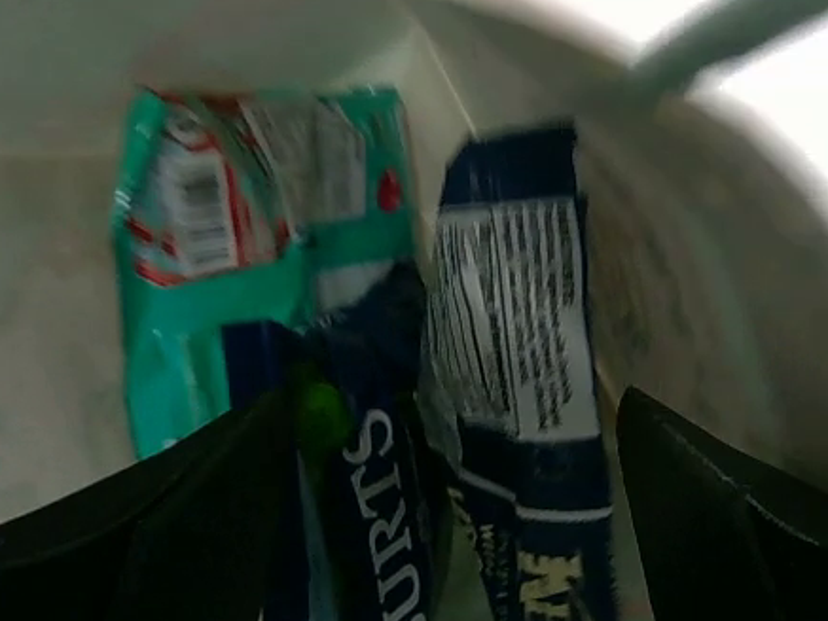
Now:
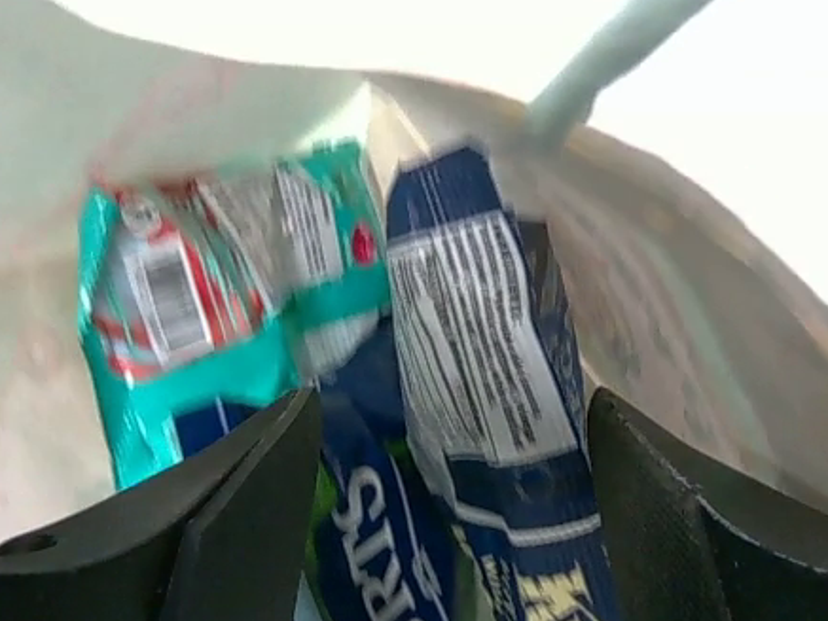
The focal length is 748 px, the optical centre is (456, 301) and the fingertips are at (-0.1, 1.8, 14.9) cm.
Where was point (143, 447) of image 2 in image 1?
[155, 354]
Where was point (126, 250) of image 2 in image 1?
[165, 158]
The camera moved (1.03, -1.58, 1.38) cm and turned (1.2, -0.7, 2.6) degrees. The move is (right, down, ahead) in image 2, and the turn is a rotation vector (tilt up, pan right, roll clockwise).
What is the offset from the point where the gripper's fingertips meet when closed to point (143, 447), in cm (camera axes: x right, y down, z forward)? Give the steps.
Match in image 1: (155, 354)
Lens distortion: small
Without the rotation = (155, 354) rotated by (-1.2, 0.7, -2.6) degrees = (168, 383)
Shift in y = 383 - 447 = -64 px
Pixels from centre = 383 - 301 = 82 px
Depth = (focal length × move down - pixels from centre × move ahead) / shift = (748 × (-1.58) - 82 × 1.38) / (-64) = (-1181.84 - 113.16) / (-64) = -1295 / (-64) = 20.2 cm
Right of the camera = (x - centre x) × depth / focal length = (143 - 456) × 20.2 / 748 = -8.5 cm
Down from the camera = (y - centre y) × depth / focal length = (447 - 301) × 20.2 / 748 = 3.9 cm
From the fingertips = (right, down, depth) - fingertips = (-8.5, 3.9, 20.2) - (-0.1, 1.8, 14.9) = (-8.4, 2.1, 5.3) cm
Would closing now pinch that exact spot? no
